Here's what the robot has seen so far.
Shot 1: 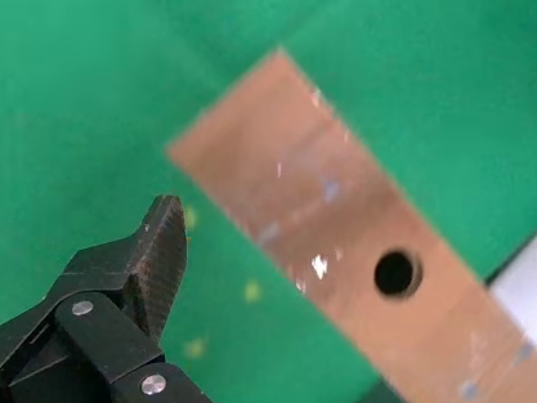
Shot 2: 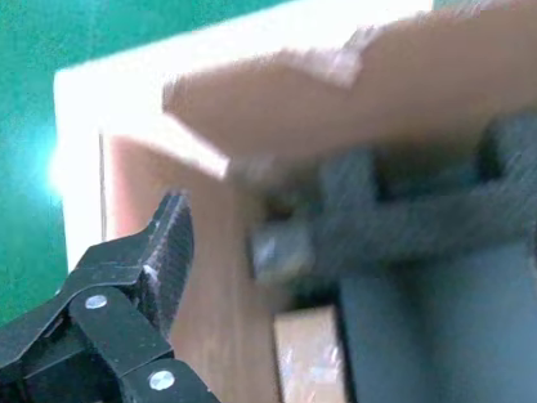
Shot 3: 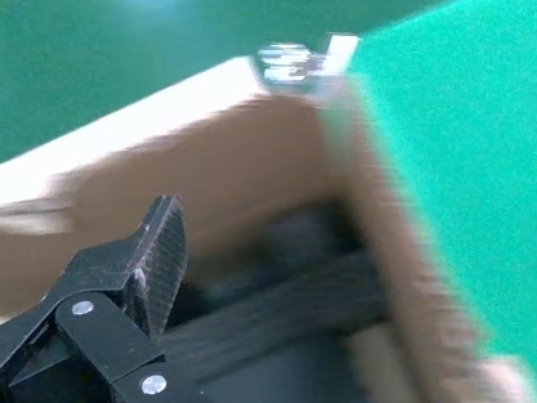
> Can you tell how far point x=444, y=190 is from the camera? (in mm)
433 mm.
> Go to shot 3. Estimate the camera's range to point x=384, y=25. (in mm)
477 mm.
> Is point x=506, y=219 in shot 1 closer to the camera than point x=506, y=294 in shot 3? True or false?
False.
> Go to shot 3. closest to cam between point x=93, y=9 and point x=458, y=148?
Point x=458, y=148.
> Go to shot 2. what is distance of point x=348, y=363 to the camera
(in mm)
427 mm.
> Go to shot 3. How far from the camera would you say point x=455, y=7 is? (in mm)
463 mm.
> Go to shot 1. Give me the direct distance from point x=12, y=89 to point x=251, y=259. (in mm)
214 mm.
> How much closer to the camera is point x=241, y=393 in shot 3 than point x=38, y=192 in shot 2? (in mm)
102 mm.
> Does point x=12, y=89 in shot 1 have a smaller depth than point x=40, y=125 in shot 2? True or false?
True.
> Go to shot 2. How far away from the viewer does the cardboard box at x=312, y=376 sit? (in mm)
422 mm.
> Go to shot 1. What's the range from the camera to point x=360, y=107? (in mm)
447 mm.
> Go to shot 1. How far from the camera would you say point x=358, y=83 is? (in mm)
444 mm.
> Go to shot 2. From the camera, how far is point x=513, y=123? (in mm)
379 mm.
